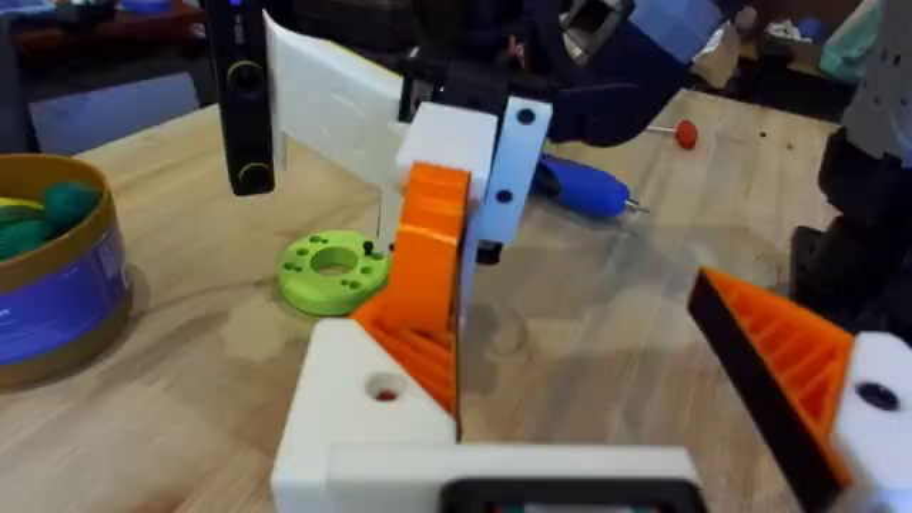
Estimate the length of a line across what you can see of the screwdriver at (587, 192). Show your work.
True size ≈ 4.8 cm
Edge pixels: (581, 215), (595, 168)
Size in the image = √((595 - 581)² + (215 - 168)²) = 49 px
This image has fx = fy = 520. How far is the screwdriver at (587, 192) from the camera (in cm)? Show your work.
Depth = focal length · true size / size in the image = 520 · 4.8 / 49 = 50.9 cm
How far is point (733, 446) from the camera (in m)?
0.332
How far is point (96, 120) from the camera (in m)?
1.320
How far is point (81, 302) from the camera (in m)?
0.315
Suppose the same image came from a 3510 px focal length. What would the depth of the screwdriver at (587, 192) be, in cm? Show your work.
Depth = focal length · true size / size in the image = 3510 · 4.8 / 49 = 343.8 cm
